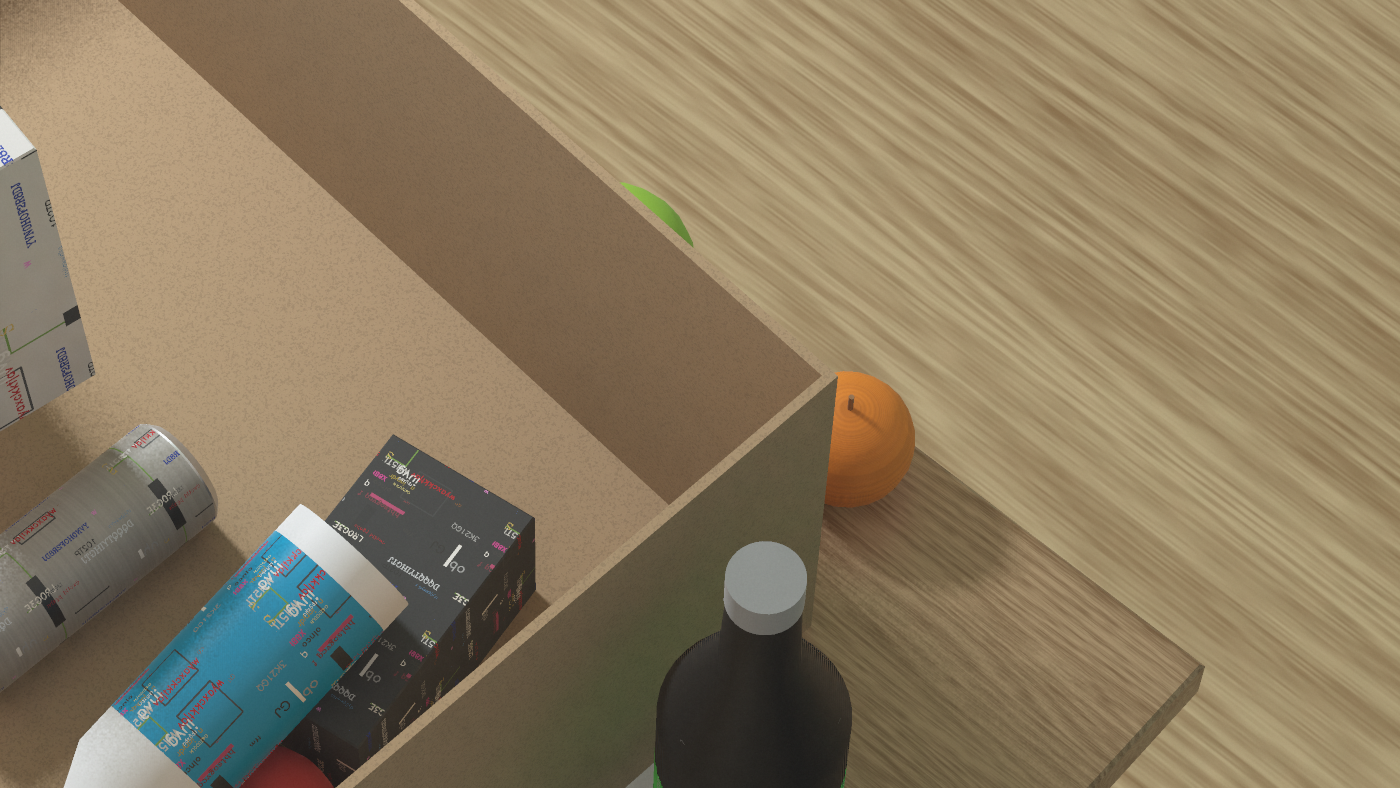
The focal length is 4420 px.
Query: Is it the surface at (x=36, y=321) or the surface at (x=1389, y=288) that's farther from the camera?
1. the surface at (x=1389, y=288) 2. the surface at (x=36, y=321)
Result: 1. the surface at (x=1389, y=288)
Query: For the surface at (x=549, y=105) and the surface at (x=673, y=267), which is farther from the camera?
1. the surface at (x=673, y=267) 2. the surface at (x=549, y=105)
Result: 2. the surface at (x=549, y=105)
Query: So how far away from us is the surface at (x=153, y=669) in this picture?
1. 1.80 meters 2. 0.39 meters 3. 0.83 meters 4. 3.87 meters
Result: 1. 1.80 meters
Query: Which has more distance from the camera: the surface at (x=1280, y=353) or the surface at (x=253, y=28)?
1. the surface at (x=253, y=28) 2. the surface at (x=1280, y=353)
Result: 2. the surface at (x=1280, y=353)
Query: Q: distance between the surface at (x=36, y=321) and the surface at (x=153, y=669)?
1. 0.26 meters 2. 0.16 meters
Result: 2. 0.16 meters
